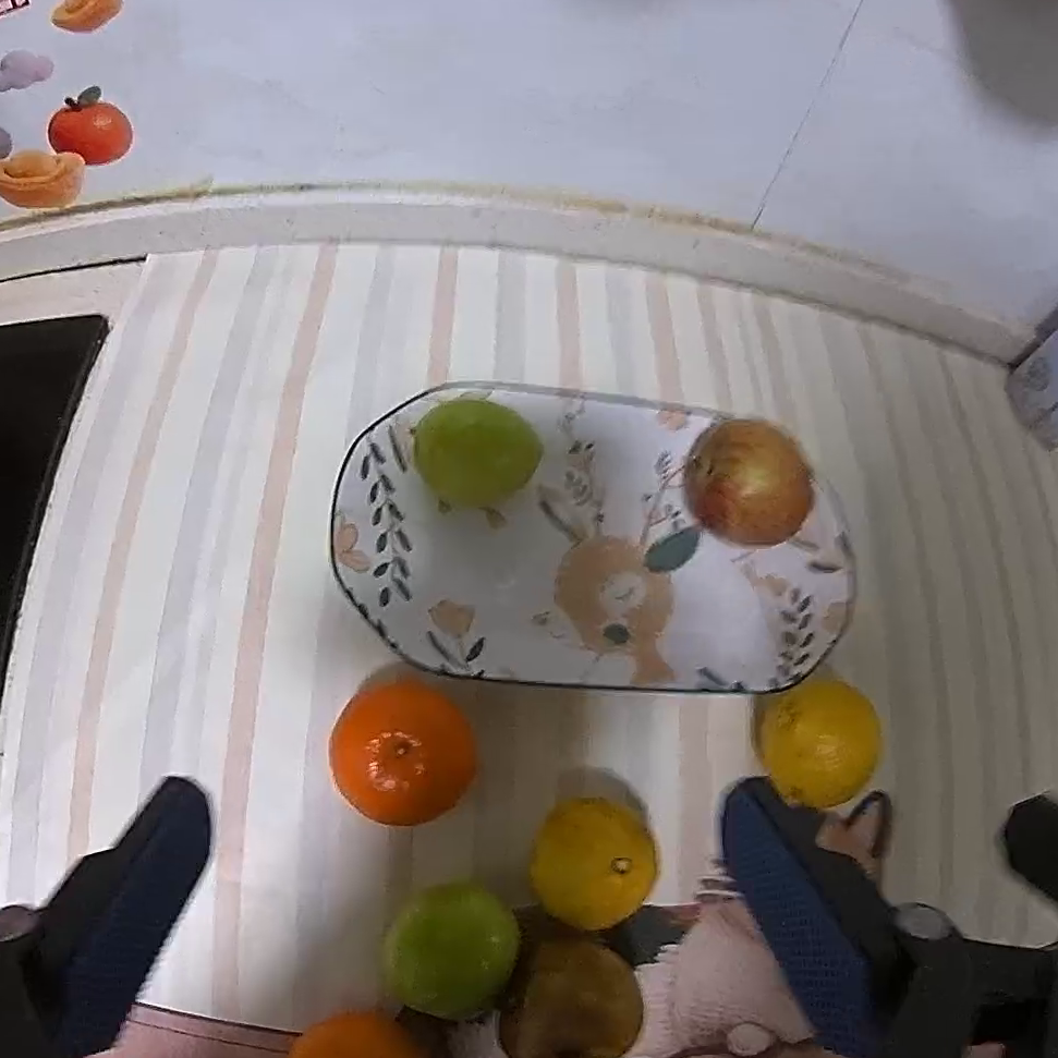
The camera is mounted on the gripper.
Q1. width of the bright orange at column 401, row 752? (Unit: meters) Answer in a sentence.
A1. Side to side, the width of the bright orange at column 401, row 752 is about 0.063 m.

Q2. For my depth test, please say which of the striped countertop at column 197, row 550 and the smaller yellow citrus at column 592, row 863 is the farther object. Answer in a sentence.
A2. Of the pair the striped countertop at column 197, row 550 and the smaller yellow citrus at column 592, row 863, the one farther out is the striped countertop.

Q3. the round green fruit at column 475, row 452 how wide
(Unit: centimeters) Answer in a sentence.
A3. The round green fruit at column 475, row 452 is roughly 5.8 cm across.

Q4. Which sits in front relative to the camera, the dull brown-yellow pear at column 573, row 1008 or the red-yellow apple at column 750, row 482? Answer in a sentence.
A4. Out of the dull brown-yellow pear at column 573, row 1008 and the red-yellow apple at column 750, row 482, closest to the camera is the dull brown-yellow pear.

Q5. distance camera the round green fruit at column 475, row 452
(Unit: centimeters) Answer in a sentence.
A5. The round green fruit at column 475, row 452 sits 30.5 cm from the camera.

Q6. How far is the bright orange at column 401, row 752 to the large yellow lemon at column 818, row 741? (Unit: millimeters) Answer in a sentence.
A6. The segment joining the bright orange at column 401, row 752 and the large yellow lemon at column 818, row 741 has a length of 186 mm.

